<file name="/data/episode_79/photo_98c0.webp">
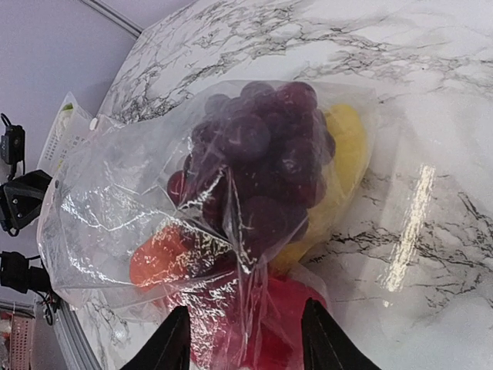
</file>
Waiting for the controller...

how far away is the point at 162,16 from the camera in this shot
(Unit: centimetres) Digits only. 63.3
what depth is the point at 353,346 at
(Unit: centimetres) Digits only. 6.1
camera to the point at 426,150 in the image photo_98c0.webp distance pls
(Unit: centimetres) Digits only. 14.6
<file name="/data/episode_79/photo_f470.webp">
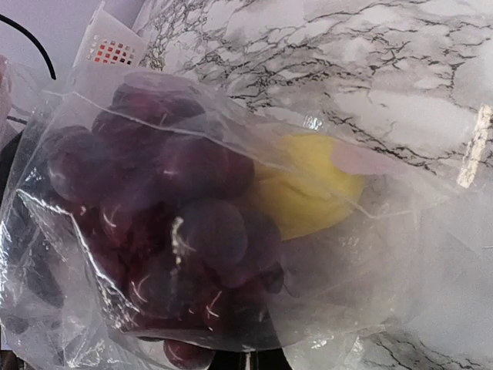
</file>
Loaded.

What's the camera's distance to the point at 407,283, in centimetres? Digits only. 8.6
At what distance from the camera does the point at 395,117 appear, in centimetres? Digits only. 10.3
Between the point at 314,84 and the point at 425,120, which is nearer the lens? point at 425,120
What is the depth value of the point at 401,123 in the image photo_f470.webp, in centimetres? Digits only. 10.1
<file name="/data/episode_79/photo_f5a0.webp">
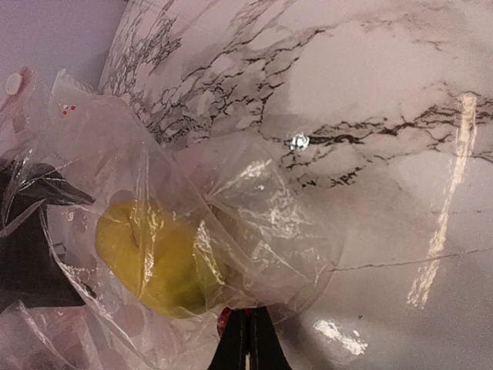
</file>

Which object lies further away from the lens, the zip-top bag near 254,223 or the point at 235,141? point at 235,141
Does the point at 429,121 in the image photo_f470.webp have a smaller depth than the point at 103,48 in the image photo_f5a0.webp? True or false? true
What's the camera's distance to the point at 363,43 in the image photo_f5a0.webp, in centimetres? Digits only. 8.2
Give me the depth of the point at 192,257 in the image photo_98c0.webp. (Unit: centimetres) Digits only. 11.3
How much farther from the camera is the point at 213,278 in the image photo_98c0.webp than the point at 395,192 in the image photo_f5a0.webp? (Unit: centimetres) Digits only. 4.1
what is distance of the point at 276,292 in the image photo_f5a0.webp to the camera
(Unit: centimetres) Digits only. 9.5
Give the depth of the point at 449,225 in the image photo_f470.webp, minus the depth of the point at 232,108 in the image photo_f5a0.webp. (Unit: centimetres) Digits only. -5.7
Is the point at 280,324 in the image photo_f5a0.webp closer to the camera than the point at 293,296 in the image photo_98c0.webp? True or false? true
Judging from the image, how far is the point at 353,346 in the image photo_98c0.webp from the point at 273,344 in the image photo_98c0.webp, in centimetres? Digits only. 5.6
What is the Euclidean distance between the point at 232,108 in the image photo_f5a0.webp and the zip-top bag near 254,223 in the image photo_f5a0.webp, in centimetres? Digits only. 6.3
